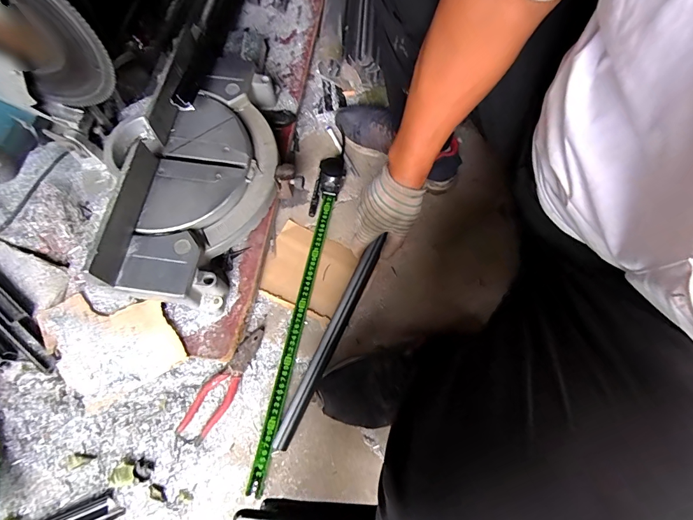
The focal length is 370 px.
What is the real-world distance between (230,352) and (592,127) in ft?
1.816

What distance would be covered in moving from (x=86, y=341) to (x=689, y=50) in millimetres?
766

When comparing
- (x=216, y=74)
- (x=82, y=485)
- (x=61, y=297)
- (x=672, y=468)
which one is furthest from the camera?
(x=216, y=74)

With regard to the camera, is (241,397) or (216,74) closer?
(241,397)

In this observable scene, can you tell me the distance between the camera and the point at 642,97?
0.226m

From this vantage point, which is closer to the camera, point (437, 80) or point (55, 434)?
point (437, 80)

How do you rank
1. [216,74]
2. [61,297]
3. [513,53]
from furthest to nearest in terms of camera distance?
[216,74], [61,297], [513,53]

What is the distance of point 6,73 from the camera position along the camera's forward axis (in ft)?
1.572

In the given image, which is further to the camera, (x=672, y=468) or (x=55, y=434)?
(x=55, y=434)

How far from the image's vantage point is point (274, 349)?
0.635m

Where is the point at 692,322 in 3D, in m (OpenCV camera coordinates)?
(0.173, 0.031, 0.186)

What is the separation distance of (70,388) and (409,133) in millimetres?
647

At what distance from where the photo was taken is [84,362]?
59.8 cm

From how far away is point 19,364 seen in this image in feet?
1.963

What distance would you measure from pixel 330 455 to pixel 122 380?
1.156ft

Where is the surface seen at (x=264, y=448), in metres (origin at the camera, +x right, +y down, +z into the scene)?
(-0.127, 0.291, 0.573)

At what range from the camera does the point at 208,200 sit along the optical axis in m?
0.609

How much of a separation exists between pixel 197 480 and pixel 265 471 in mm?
104

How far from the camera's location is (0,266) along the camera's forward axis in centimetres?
65.2

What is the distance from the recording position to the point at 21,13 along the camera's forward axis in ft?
1.344

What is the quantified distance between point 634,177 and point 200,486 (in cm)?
65.2

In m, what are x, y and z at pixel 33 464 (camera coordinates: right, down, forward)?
(-0.473, 0.308, 0.561)

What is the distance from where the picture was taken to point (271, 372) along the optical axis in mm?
623
